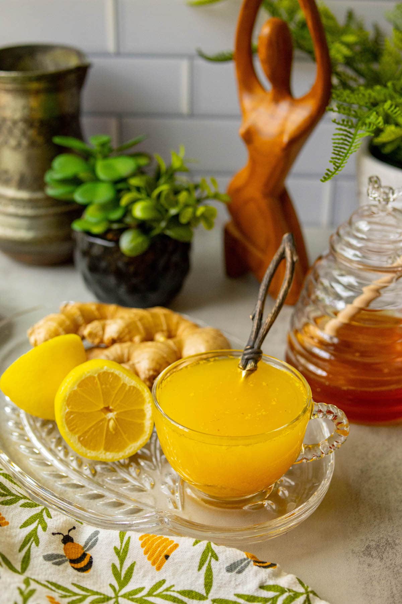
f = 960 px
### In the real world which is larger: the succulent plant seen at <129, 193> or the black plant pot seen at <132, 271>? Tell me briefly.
Looks like the succulent plant.

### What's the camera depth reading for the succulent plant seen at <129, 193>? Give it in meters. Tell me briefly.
It's about 0.681 m away.

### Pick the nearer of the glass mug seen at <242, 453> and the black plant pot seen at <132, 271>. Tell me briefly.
Should be the glass mug.

